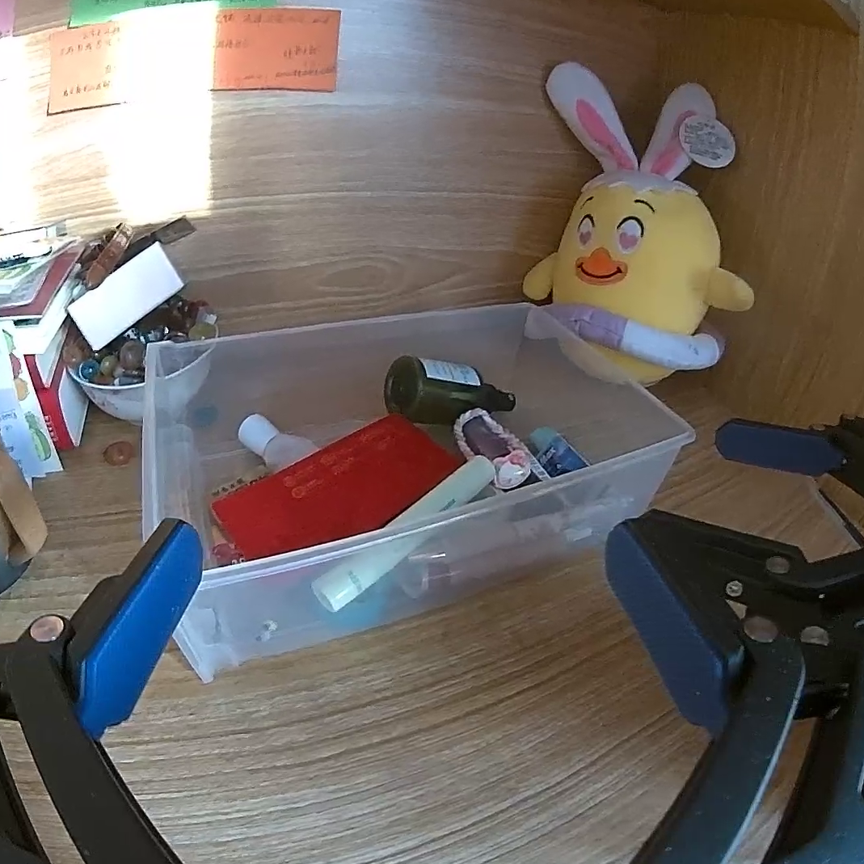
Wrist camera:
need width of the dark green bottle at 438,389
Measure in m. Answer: 0.040 metres
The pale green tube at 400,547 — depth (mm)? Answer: 169 millimetres
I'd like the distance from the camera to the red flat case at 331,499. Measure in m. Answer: 0.232 metres
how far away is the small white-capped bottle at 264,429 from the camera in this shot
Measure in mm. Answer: 284 millimetres
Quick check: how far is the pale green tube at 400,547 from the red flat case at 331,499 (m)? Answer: 0.071 metres
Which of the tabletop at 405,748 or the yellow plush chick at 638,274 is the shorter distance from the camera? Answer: The tabletop
